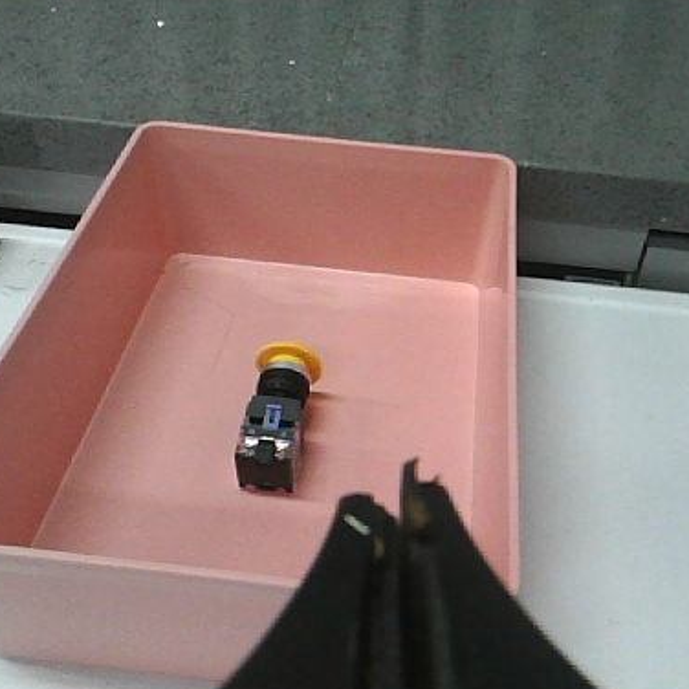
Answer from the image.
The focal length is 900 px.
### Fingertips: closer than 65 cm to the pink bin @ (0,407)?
yes

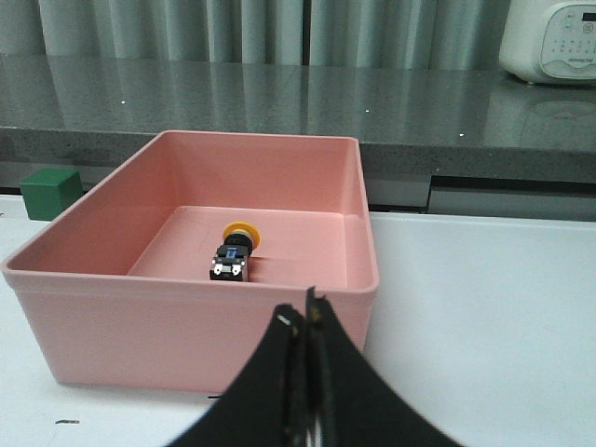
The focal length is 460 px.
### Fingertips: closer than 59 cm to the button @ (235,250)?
yes

